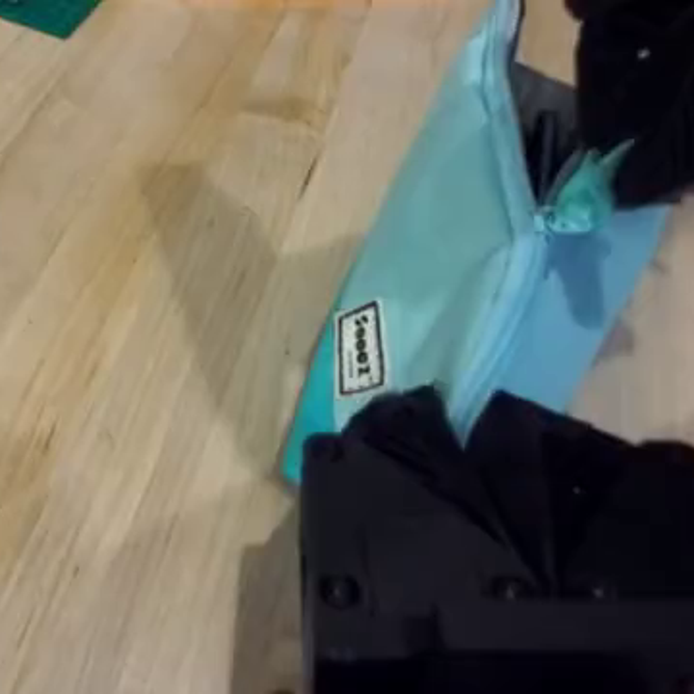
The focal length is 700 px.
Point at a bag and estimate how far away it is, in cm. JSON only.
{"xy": [480, 299], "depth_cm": 19.3}
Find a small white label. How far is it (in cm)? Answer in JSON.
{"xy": [357, 326], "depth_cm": 23.7}
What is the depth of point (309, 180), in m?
0.341
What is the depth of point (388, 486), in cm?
14.4
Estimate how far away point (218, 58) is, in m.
0.381
